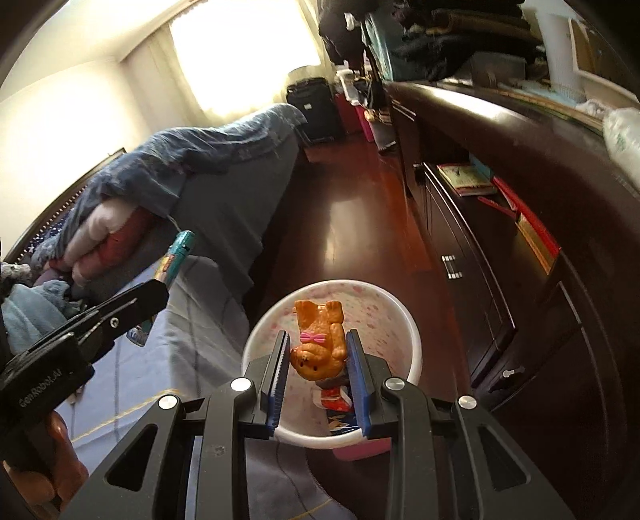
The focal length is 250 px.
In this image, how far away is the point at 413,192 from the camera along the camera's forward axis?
1.003m

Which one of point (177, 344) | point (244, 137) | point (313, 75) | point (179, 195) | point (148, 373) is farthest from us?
point (313, 75)

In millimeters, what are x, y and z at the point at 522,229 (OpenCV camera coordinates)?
(425, -94, 365)

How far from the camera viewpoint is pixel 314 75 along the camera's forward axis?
2.025m

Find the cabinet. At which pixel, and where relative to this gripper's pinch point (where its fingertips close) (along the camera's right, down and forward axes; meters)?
(500,248), offset (0.343, -0.087, 0.234)

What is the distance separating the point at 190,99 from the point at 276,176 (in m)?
2.383

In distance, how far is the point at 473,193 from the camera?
1.594ft

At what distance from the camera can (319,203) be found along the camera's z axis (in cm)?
142.4

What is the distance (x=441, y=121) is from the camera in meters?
0.375

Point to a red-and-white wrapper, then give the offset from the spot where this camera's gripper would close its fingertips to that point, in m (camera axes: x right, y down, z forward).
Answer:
(334, 397), offset (0.033, 0.192, 0.288)

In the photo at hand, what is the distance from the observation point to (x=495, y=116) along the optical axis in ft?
0.609

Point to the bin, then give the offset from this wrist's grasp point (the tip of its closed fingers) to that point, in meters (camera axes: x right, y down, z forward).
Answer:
(413, 348), offset (0.103, 0.041, 0.109)

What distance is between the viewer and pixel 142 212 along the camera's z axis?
1.552 feet

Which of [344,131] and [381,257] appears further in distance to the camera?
[344,131]

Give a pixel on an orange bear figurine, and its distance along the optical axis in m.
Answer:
(320,344), 0.113 m

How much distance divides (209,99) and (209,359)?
10.466 ft

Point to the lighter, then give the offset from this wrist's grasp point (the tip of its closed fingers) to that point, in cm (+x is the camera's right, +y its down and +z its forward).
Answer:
[177,256], offset (-8.7, -4.8, 0.5)

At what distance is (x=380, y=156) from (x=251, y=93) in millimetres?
1794

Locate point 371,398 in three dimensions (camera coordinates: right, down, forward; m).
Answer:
(0.019, 0.042, 0.075)

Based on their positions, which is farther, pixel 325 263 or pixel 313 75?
pixel 313 75

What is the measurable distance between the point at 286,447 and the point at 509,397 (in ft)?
1.251

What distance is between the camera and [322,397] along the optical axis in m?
0.428
